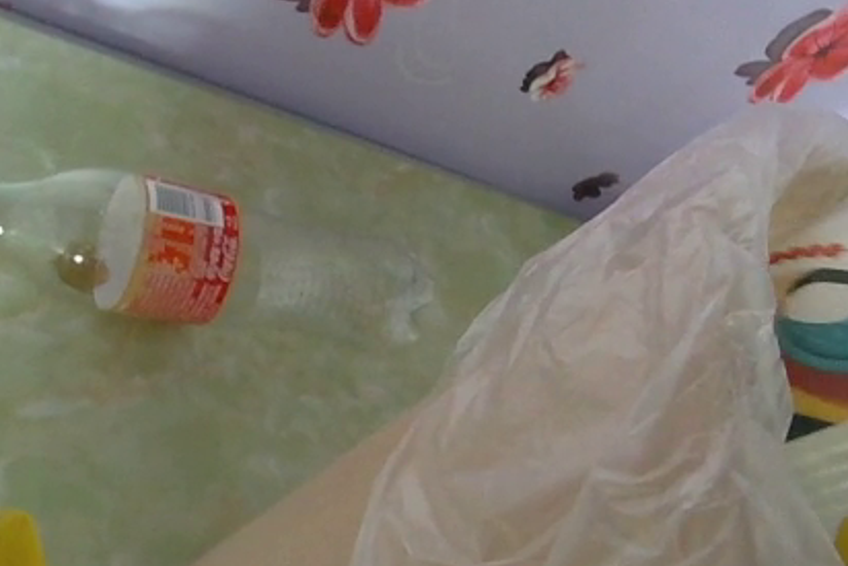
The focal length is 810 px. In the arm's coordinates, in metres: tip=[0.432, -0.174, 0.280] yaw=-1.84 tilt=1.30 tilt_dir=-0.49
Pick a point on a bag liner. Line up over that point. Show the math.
Bag liner: pixel (630, 457)
Spot straight below the gripper: (433, 503)
Gap right in the picture ≈ 0.009 m
Gap up in the picture ≈ -0.001 m
Picture right, in the arm's axes = (cos(yaw), sin(yaw)) = (cos(-1.84), sin(-1.84)) = (-0.266, -0.964)
Picture up, in the arm's axes = (-sin(yaw), cos(yaw)) = (0.964, -0.266)
Move = gap right × picture right + gap up × picture up = 0.009 × (-0.266, -0.964) + (-0.001) × (0.964, -0.266) = (-0.003, -0.008) m
New position = tip + move = (0.432, -0.174) + (-0.003, -0.008) = (0.429, -0.182) m
Distance to move = √((-0.003)² + (-0.008)²) = 0.009 m
Already lined up (within 0.02 m)? 0.009 < 0.02, so yes
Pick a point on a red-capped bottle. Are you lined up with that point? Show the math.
Red-capped bottle: pixel (106, 245)
Spot straight below the gripper: (433, 503)
Gap right in the picture ≈ -0.007 m
Gap up in the picture ≈ 0.190 m
Picture right, in the arm's axes = (cos(yaw), sin(yaw)) = (cos(-1.84), sin(-1.84)) = (-0.266, -0.964)
Picture up, in the arm's axes = (-sin(yaw), cos(yaw)) = (0.964, -0.266)
Move = gap right × picture right + gap up × picture up = -0.007 × (-0.266, -0.964) + 0.190 × (0.964, -0.266) = (0.185, -0.044) m
New position = tip + move = (0.432, -0.174) + (0.185, -0.044) = (0.617, -0.218) m
Distance to move = √(0.185² + (-0.044)²) = 0.190 m
Lined up (within 0.02 m)? 0.190 ≥ 0.02, so no
